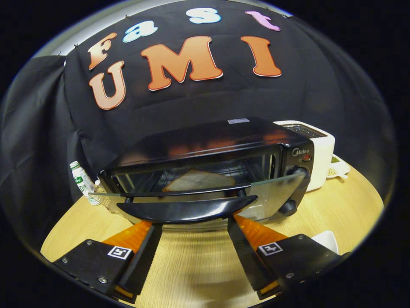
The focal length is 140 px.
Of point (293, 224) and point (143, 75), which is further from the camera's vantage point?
point (143, 75)

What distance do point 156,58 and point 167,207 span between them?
0.692 m

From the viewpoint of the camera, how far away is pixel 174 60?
47.6 centimetres

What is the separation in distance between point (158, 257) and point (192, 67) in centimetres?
72.0

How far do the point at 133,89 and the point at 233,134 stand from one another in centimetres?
59.3

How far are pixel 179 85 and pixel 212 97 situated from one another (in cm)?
15.7

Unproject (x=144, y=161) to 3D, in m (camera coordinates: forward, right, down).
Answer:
(0.161, -0.074, 0.010)

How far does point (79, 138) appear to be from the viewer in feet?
2.034

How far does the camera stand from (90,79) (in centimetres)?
48.7

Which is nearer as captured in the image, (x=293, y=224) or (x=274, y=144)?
(x=274, y=144)

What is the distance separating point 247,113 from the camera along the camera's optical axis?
57.4cm

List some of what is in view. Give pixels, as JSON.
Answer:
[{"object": "toaster oven door", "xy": [189, 201]}, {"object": "bread", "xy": [197, 180]}]

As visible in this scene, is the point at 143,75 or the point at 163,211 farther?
the point at 143,75

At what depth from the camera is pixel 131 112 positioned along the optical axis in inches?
23.09

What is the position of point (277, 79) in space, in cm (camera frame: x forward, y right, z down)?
(48.8, 34.3, -39.6)

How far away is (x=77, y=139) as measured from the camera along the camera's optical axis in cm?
61.4

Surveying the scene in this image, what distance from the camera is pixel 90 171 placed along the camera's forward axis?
70.8 centimetres

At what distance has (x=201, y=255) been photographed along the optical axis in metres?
0.181
